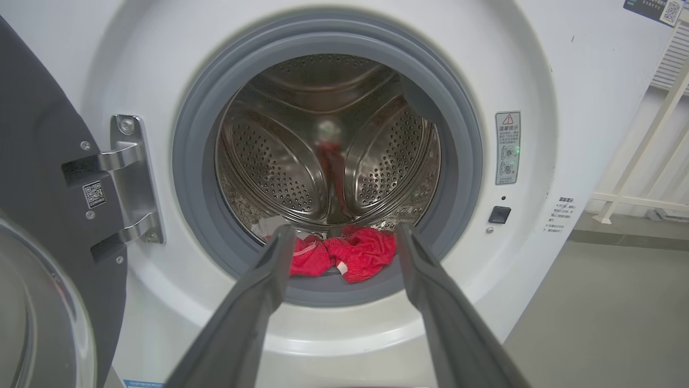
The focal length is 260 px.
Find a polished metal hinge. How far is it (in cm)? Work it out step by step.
Location: (122, 160)
Edges: (115, 115), (138, 238)
Size in pixels = sqrt((138 - 115)^2 + (238 - 115)^2) = 125 px
True size: about 11.9 cm
Depth = focal length * true size / size in pixels = 260 * 11.9 / 125 = 24.8 cm
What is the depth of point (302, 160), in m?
0.620
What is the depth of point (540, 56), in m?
0.218
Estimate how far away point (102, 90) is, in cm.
21.4
